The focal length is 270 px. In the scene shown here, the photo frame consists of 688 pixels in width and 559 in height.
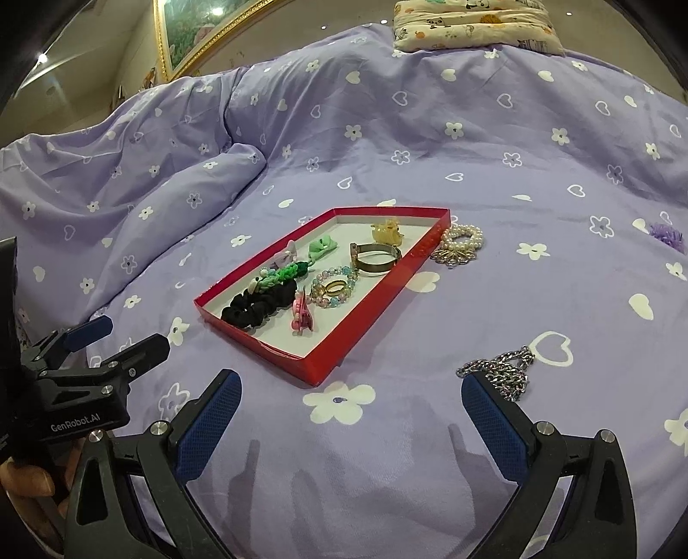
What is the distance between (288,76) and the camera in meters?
0.555

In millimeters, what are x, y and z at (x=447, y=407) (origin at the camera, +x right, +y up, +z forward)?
(57, -65, 137)

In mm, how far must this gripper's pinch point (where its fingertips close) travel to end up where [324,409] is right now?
37

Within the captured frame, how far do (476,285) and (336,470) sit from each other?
0.649 ft

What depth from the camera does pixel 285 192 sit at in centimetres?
61.6

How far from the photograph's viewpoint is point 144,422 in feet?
0.538

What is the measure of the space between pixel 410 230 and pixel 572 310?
24.5cm

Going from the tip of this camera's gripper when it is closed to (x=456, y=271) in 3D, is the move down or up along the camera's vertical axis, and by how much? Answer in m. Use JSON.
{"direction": "up", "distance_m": 0.061}

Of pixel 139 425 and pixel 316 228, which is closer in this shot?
pixel 139 425

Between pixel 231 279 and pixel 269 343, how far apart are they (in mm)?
144

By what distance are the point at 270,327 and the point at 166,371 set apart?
128 millimetres

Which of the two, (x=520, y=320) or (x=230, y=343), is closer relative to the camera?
(x=520, y=320)

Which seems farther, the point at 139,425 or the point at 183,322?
the point at 183,322

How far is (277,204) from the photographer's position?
586 mm

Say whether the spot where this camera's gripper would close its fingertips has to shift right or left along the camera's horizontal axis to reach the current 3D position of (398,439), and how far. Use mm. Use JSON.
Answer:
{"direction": "right", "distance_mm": 25}

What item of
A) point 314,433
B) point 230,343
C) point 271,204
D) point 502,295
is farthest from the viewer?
point 271,204

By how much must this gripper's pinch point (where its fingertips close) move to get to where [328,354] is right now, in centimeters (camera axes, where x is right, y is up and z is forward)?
(-1.5, -0.3, 4.7)

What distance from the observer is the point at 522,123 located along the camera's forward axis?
387 mm

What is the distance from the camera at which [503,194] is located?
35.9 cm

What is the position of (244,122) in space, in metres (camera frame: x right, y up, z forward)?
(-0.360, 0.593, 0.715)

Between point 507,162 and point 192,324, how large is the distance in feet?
2.005

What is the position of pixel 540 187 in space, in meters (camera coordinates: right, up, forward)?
(0.337, 0.191, 0.349)

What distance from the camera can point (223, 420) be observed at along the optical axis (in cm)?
8.8

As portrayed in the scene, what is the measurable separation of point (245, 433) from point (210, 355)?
0.111 meters

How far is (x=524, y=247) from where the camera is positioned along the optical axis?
25.8cm

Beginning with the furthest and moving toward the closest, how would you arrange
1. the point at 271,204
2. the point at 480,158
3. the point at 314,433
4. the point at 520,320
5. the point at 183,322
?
the point at 271,204, the point at 480,158, the point at 183,322, the point at 520,320, the point at 314,433

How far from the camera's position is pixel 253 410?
0.156 meters
